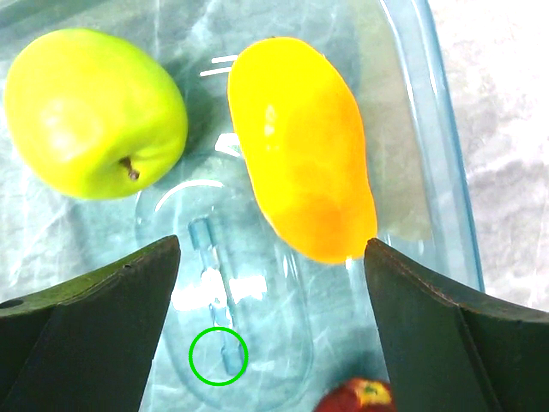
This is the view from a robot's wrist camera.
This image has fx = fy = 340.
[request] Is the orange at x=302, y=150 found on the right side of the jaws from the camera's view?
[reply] Yes.
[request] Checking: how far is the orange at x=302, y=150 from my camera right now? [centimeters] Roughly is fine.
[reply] 15
